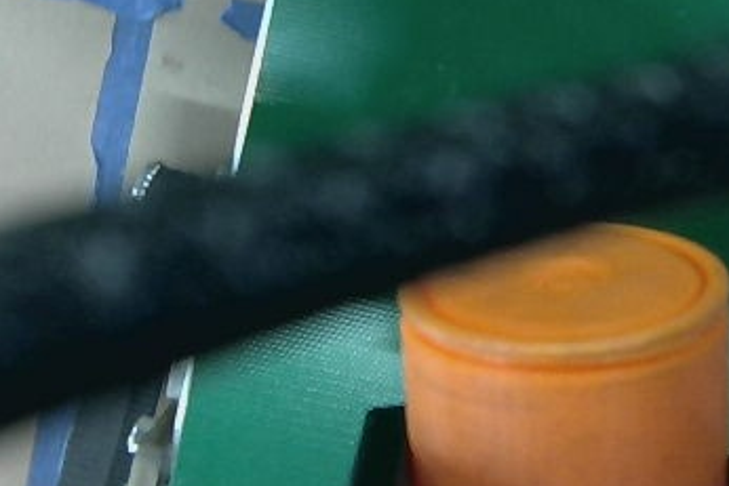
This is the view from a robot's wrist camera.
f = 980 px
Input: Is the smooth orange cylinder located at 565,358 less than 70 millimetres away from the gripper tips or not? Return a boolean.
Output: true
